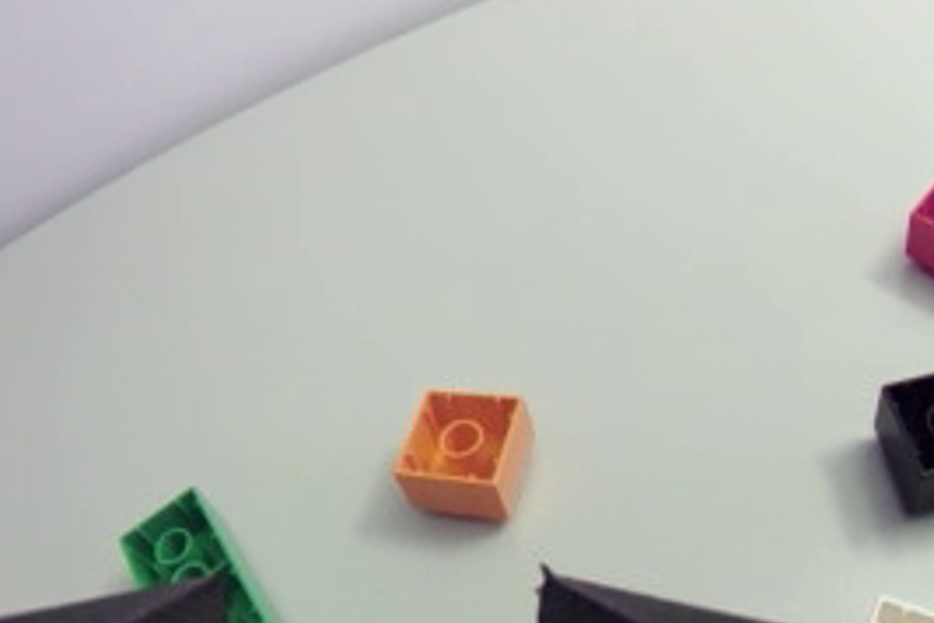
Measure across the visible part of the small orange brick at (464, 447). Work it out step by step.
True size ≈ 3.7 cm
Opposite edges: (456, 516), (471, 394)
Size in the image = sqrt((471 - 456)^2 + (516 - 394)^2) = 123 px
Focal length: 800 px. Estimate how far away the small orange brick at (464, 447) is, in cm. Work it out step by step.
Depth = focal length * true size / size in the image = 800 * 3.7 / 123 = 24.1 cm
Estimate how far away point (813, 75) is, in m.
0.320
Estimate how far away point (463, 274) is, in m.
0.309
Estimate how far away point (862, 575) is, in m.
0.178
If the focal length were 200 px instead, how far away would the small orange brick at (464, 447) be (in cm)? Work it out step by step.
Depth = focal length * true size / size in the image = 200 * 3.7 / 123 = 6.0 cm
